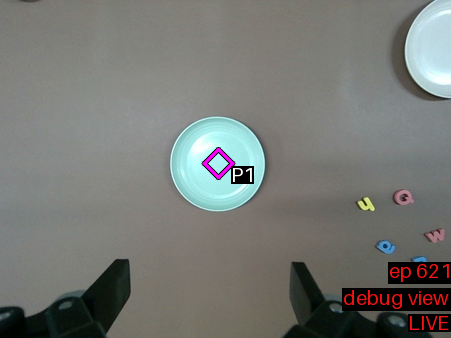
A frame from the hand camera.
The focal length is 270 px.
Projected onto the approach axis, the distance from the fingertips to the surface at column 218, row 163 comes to 43.2 centimeters.
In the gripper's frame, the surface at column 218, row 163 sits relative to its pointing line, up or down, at 4.4 centimeters up.
